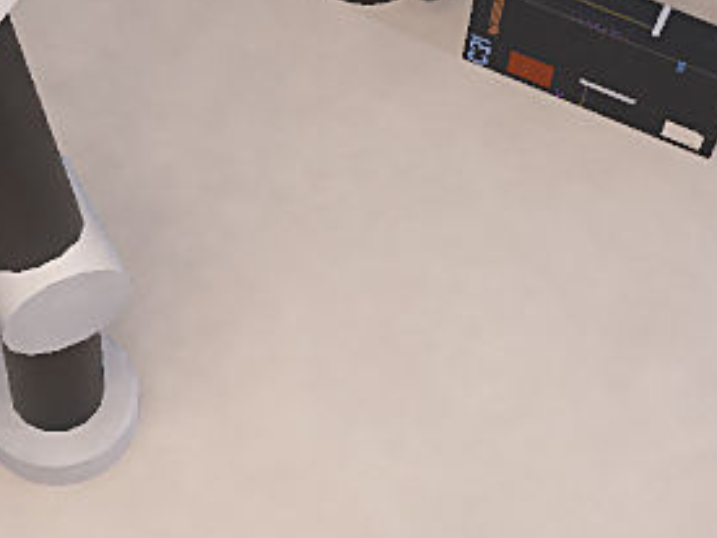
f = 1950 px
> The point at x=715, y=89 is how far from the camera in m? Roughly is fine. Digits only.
1.2
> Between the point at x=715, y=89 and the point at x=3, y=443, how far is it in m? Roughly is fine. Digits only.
0.5
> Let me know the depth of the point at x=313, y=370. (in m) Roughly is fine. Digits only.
1.2
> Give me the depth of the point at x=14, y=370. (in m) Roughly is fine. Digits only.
1.1
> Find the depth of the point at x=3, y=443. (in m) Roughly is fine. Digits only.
1.1
